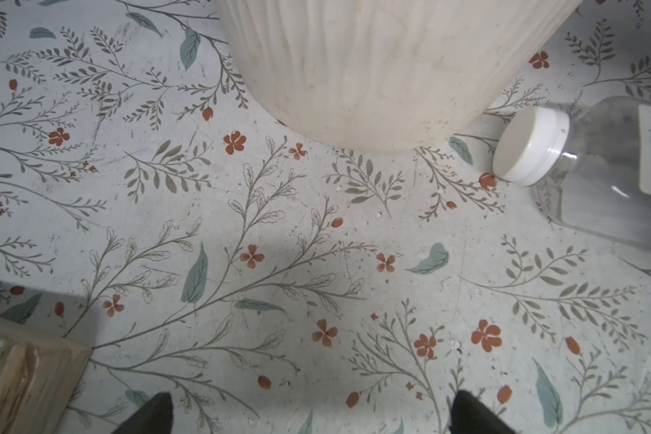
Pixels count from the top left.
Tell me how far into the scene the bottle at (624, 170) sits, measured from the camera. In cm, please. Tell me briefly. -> It's about 14.2 centimetres away.
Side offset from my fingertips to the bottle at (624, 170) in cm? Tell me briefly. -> Should be 15.9 centimetres right.
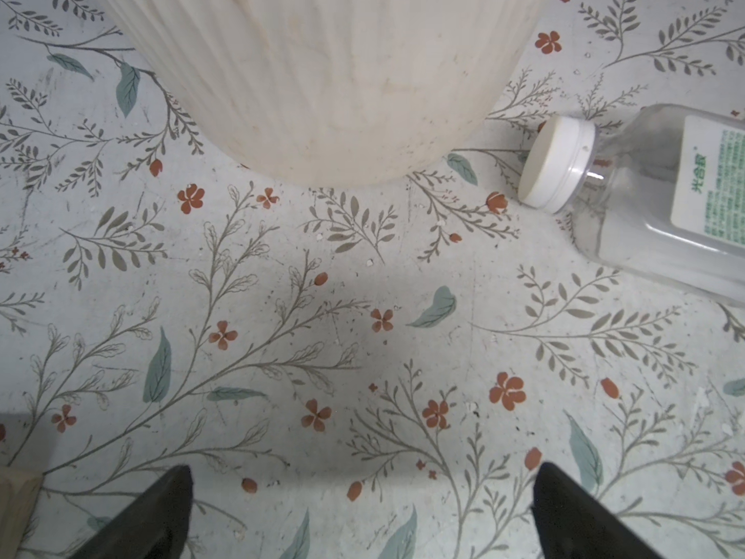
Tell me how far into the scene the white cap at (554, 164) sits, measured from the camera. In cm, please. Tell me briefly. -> It's about 15.3 centimetres away.
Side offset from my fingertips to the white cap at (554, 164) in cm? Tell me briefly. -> Should be 8.5 centimetres right.
